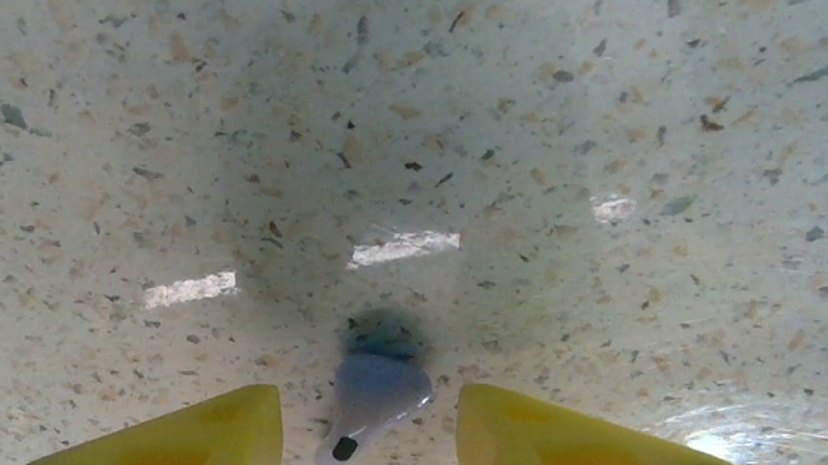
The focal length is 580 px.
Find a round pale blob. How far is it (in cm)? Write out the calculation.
Pixel: (378, 390)
Edges: (337, 375), (382, 433)
Span in pixels = √((382 - 337)² + (433 - 375)²) = 73 px
Physical span ≈ 1.2 cm
Distance from the camera = focal length · physical span / span in pixels = 580 · 1.2 / 73 = 9.5 cm
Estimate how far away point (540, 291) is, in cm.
9.3
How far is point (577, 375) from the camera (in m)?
0.101
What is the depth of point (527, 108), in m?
0.078
